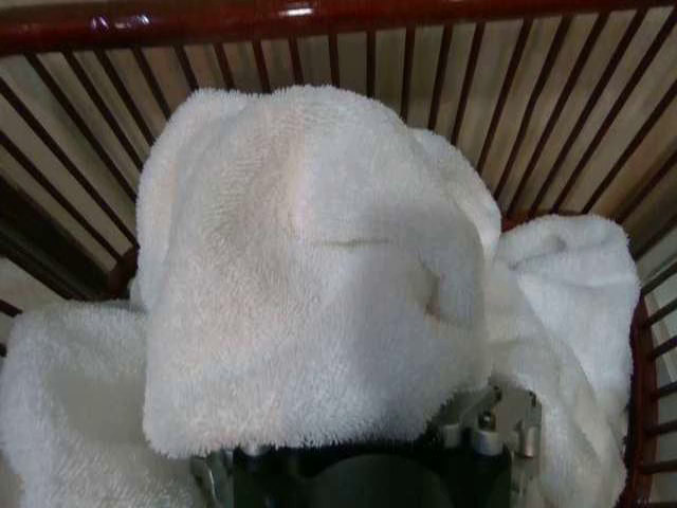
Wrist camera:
### From where this photo was taken, how far away is the spot at (565, 47)? (in millimetres)
175

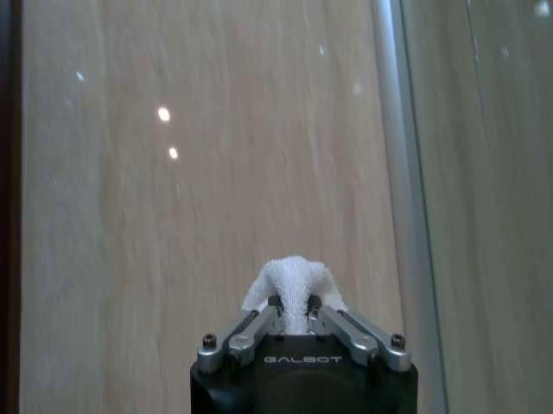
### From where this photo was taken, how far away is the spot at (60, 222)? (in millimetres)
293

